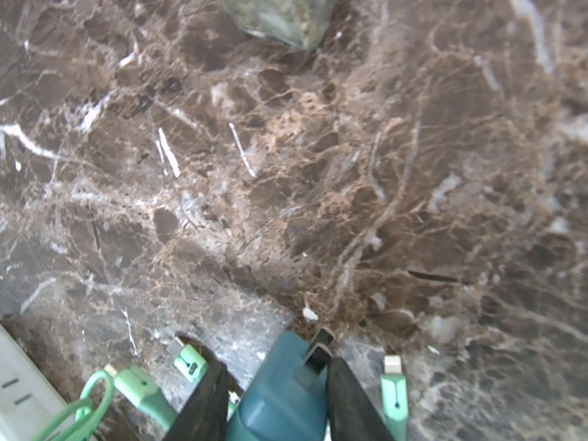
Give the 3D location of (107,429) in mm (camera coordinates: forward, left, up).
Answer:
(151, 110, -115)

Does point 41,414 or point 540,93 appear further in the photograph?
point 41,414

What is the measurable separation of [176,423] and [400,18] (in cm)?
14.8

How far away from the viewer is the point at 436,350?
0.11 meters

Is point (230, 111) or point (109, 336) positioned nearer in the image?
point (230, 111)

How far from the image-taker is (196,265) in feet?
0.44

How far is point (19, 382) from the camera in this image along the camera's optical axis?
5.91 inches

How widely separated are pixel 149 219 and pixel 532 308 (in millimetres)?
171

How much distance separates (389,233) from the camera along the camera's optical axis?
113 millimetres

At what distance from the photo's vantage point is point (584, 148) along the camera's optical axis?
0.10m

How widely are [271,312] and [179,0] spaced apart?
0.504 feet

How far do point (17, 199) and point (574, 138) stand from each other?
287 millimetres

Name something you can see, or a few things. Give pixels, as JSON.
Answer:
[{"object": "teal cube plug", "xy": [281, 390]}]

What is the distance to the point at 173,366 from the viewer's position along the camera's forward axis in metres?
0.14

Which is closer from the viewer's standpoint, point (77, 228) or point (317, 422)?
point (317, 422)

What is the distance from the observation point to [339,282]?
118 millimetres

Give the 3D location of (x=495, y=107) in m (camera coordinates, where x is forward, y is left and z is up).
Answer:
(0.103, -0.073, 0.039)

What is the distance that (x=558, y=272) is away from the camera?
3.93 inches
